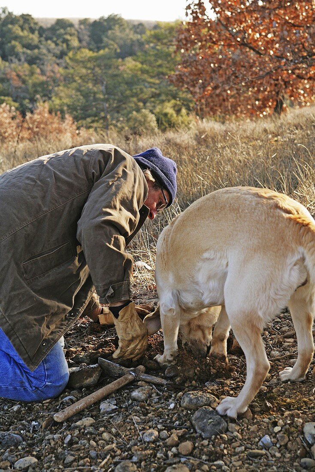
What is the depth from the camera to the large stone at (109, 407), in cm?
250.6
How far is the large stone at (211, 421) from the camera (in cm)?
218.8
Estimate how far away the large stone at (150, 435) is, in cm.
218.9
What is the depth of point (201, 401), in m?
2.400
